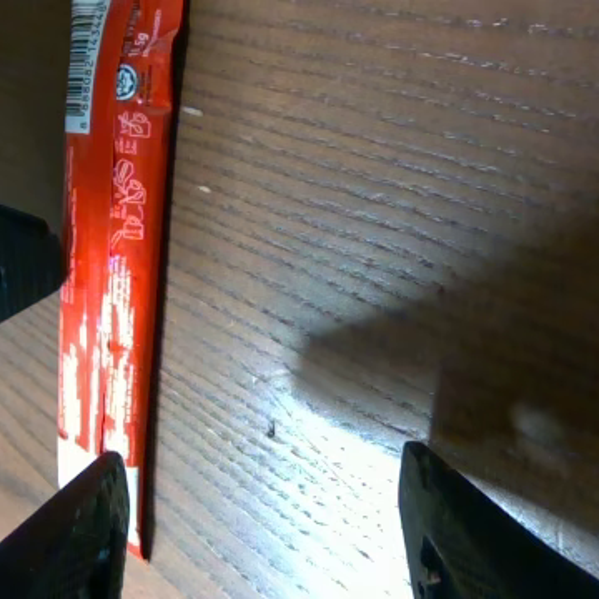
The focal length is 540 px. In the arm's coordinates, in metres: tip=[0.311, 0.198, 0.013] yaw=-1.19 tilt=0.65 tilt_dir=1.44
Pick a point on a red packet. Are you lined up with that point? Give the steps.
Red packet: pixel (117, 127)
Going straight down, the gripper lands at: (318, 446)
Gap right in the image: about -0.048 m
Gap up in the image: about 0.070 m
Image right, in the arm's axes = (cos(yaw), sin(yaw)) = (cos(-1.19), sin(-1.19)) = (0.372, -0.928)
Image up, in the arm's axes = (-sin(yaw), cos(yaw)) = (0.928, 0.372)
Move = gap right * image right + gap up * image up = -0.048 * (0.372, -0.928) + 0.070 * (0.928, 0.372) = (0.047, 0.071) m
Goal = tip + move = (0.311, 0.198) + (0.047, 0.071) = (0.358, 0.269) m
Distance to move = sqrt(0.047^2 + 0.071^2) = 0.085 m
Lined up (within 0.02 m)? 0.085 >= 0.02, so no
